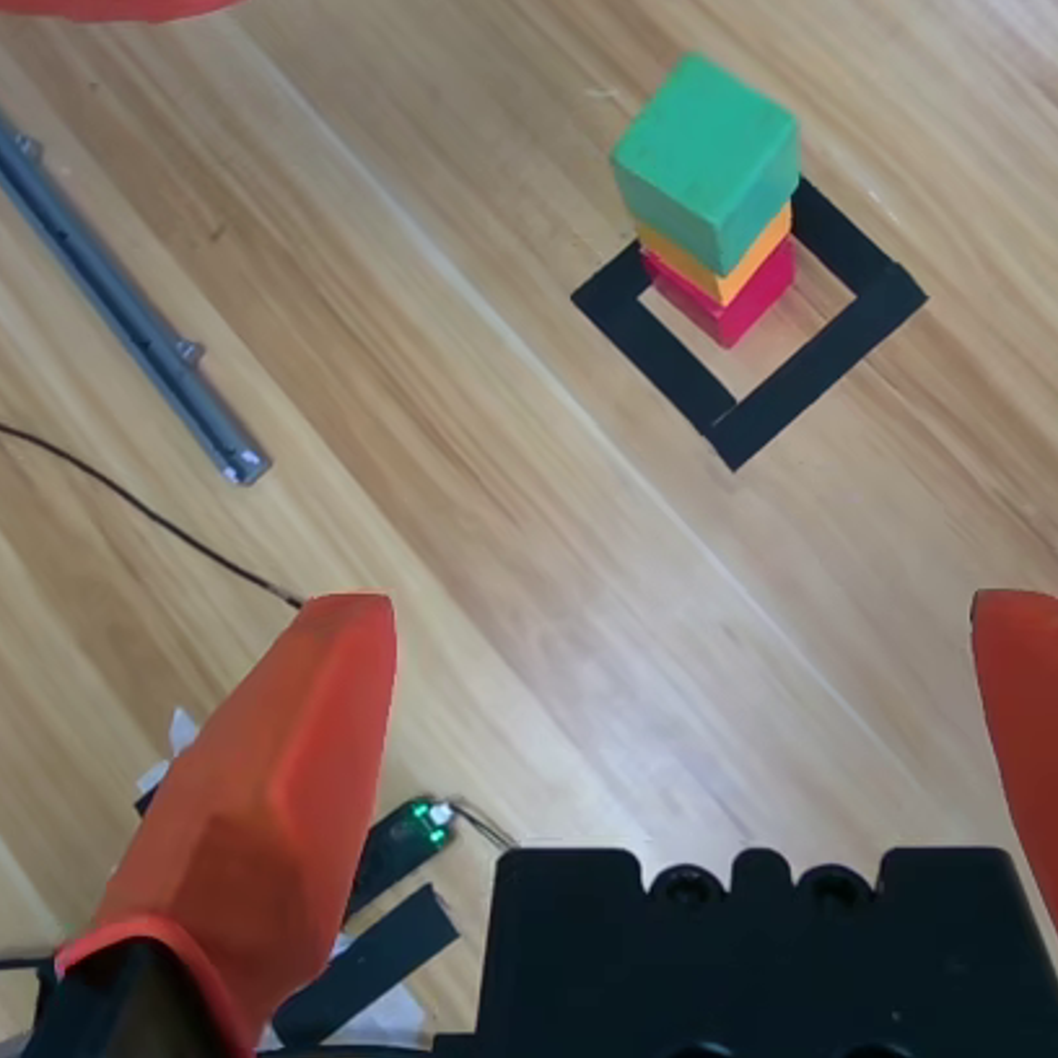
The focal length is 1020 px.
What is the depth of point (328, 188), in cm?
44.7
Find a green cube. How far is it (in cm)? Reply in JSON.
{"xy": [706, 162], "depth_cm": 29.4}
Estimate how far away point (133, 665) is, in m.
0.440
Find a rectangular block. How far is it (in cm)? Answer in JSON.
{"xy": [729, 322], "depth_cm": 38.8}
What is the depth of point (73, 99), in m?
0.473
